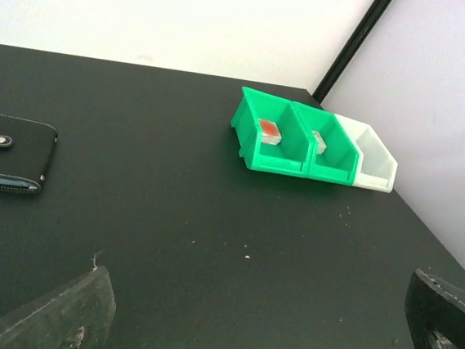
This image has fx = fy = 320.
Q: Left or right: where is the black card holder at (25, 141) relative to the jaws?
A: Easy: left.
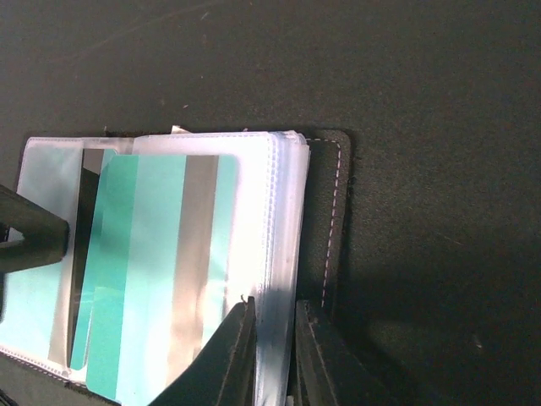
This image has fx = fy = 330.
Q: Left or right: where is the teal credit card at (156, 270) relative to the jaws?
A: Easy: left.
